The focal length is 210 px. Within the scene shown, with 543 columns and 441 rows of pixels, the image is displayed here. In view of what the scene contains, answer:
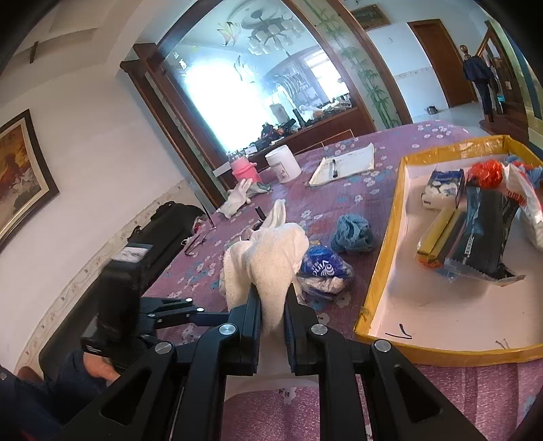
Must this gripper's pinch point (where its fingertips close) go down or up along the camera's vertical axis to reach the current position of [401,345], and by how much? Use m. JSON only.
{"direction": "down", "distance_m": 0.032}

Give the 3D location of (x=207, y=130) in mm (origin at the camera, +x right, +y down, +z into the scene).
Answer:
(-544, -930, 1649)

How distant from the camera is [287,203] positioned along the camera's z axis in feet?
1.647

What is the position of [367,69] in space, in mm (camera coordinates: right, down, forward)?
(621, -1029, 885)

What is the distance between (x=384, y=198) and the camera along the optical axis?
0.979 feet

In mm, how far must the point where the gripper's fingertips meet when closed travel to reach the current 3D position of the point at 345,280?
100

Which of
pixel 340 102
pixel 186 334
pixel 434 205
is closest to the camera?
pixel 434 205

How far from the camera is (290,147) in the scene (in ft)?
4.172

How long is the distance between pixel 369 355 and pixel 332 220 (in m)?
0.283

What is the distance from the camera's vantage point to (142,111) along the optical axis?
1545mm

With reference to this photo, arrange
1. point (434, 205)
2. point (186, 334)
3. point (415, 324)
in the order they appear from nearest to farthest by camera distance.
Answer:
1. point (415, 324)
2. point (434, 205)
3. point (186, 334)

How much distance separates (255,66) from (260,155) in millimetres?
739

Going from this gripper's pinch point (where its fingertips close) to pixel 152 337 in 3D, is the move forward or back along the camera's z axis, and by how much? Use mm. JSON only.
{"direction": "forward", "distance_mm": 34}

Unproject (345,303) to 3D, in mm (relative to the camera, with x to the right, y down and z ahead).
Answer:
(77, 69, 190)

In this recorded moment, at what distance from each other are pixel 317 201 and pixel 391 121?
1.152 m

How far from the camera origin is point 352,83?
2.938 feet

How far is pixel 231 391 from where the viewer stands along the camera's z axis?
10.2 centimetres

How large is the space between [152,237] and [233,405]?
4.882 feet

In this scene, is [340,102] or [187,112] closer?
[340,102]

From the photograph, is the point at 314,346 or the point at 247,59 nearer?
the point at 314,346

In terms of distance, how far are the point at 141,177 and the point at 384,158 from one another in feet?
6.004

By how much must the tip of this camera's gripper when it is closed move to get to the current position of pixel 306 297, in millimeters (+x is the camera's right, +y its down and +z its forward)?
(43, 36, 98)

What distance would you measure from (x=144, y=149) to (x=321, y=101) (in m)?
1.580

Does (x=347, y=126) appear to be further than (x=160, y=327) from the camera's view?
Yes

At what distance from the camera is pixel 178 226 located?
1.531 meters

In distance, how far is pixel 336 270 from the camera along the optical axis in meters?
0.204

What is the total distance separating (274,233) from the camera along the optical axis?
0.421ft
